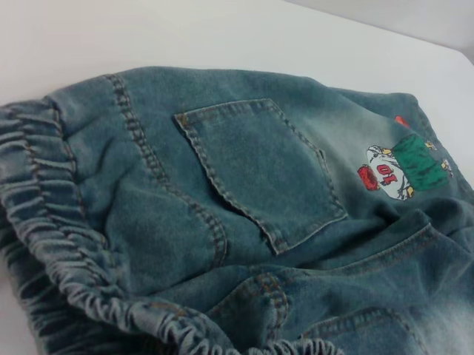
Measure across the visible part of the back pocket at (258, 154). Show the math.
Real size ~ 11.6 cm
Edge pixels: (228, 102), (308, 238)
Size in the image = sqrt((308 - 228)**2 + (238 - 102)**2) = 158 px
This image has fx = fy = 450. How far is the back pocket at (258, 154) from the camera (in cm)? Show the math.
Distance from the camera = focal length * real size / size in the image = 450 * 11.6 / 158 = 33.0 cm
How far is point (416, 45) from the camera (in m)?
0.686
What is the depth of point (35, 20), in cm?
28.3
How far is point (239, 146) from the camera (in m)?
0.321
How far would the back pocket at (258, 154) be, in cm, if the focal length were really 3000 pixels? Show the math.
Distance from the camera = focal length * real size / size in the image = 3000 * 11.6 / 158 = 220.3 cm
